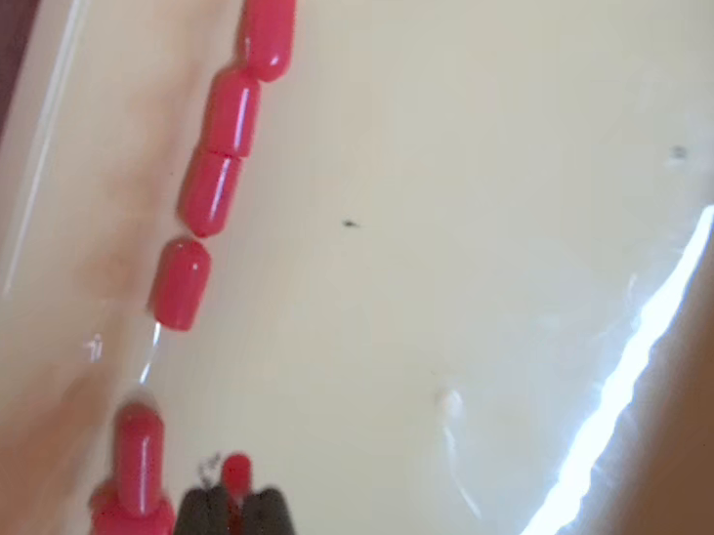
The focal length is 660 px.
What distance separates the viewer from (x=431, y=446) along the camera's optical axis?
0.15 meters

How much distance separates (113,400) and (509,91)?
10.6 cm

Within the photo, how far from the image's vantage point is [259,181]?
140 mm

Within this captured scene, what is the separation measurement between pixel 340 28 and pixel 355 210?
0.118 feet

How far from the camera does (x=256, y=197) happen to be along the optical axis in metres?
0.14

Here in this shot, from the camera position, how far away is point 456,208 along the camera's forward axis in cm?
14.4

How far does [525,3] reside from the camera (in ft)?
0.44

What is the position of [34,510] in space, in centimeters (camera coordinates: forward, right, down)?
(14.8, -7.4, 5.1)

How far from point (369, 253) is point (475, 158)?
0.093ft

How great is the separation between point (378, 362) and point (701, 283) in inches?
2.57

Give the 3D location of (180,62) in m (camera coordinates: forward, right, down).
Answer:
(0.131, -0.037, -0.041)

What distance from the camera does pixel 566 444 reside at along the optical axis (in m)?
0.16

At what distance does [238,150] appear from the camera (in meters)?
0.14

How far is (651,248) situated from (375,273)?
0.05 metres

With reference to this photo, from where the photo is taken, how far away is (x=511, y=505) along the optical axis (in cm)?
15.9

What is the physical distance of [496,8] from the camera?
0.14m

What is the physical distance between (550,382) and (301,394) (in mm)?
52

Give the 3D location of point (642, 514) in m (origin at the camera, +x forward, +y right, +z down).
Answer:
(0.160, 0.056, 0.045)
